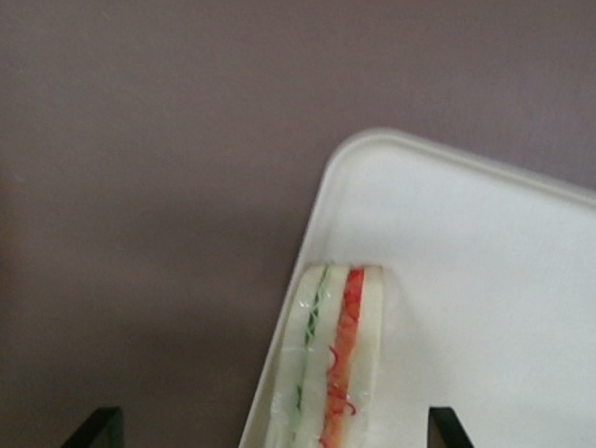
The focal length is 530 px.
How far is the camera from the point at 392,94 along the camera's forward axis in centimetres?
30.0

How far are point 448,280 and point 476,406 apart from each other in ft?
0.240

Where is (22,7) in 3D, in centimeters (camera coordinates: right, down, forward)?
(-17.9, -14.2, 35.5)

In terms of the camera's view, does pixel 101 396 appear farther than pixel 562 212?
Yes

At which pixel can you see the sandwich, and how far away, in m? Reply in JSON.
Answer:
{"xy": [322, 404], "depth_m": 0.291}

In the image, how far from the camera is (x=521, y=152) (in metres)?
0.284

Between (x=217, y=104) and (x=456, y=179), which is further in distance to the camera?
(x=217, y=104)

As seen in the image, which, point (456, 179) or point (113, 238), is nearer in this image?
point (456, 179)

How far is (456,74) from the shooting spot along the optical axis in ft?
0.954

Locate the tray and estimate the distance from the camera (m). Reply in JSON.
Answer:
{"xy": [561, 316], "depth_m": 0.283}

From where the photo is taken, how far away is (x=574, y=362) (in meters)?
0.283

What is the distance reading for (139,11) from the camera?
336mm

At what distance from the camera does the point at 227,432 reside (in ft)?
1.106

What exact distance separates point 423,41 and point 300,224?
128 mm

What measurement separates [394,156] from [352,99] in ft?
0.138

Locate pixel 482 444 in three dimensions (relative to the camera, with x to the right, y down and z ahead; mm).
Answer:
(105, 125, 298)

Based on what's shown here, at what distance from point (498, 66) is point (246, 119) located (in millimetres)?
151

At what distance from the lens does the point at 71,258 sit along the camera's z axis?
35.6cm

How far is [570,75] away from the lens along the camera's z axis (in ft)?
0.906
